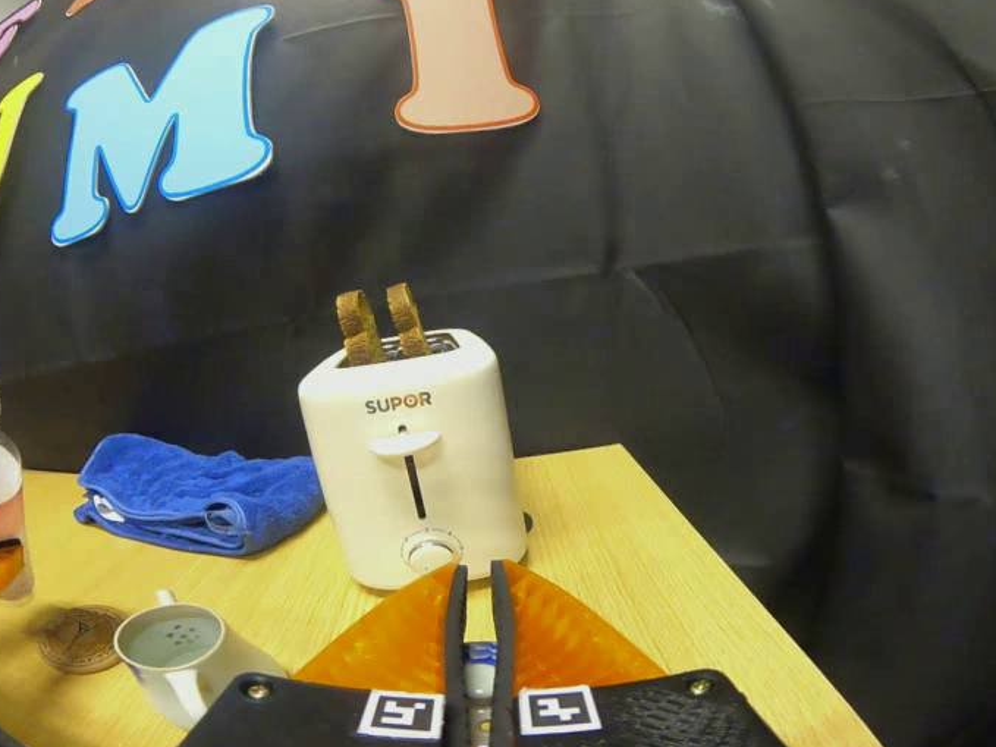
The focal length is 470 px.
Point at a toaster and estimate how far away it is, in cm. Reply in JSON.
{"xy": [402, 417], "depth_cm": 24.0}
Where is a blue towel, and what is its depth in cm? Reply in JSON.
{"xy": [219, 505], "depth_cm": 32.7}
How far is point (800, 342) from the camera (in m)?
0.353
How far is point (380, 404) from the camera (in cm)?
23.8
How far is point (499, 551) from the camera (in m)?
0.266
